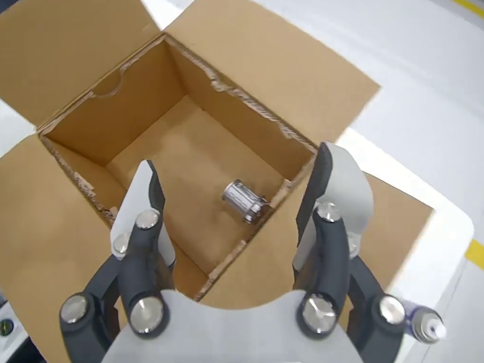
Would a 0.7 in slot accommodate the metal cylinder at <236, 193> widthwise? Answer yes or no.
No.
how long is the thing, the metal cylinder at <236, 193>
2.7 in.
